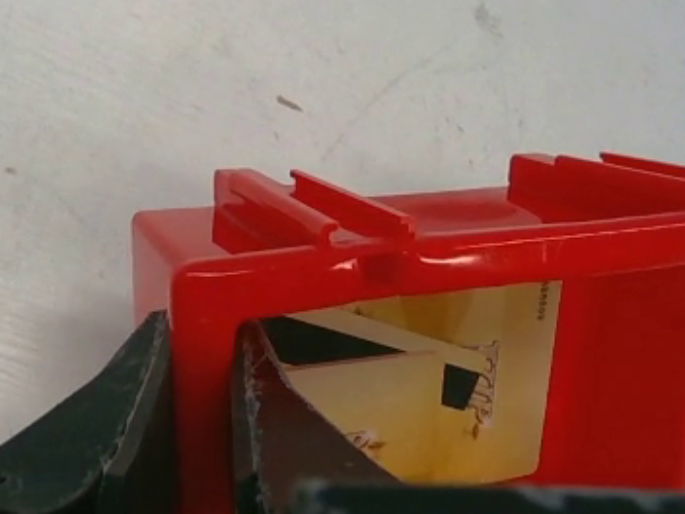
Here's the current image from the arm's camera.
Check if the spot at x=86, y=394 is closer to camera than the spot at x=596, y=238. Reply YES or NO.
YES

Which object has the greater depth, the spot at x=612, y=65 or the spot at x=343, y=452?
spot at x=612, y=65

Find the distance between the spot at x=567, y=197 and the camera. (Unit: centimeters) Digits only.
21.5

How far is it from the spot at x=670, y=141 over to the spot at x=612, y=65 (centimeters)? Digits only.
5.3

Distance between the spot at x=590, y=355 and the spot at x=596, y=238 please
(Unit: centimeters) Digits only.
11.1

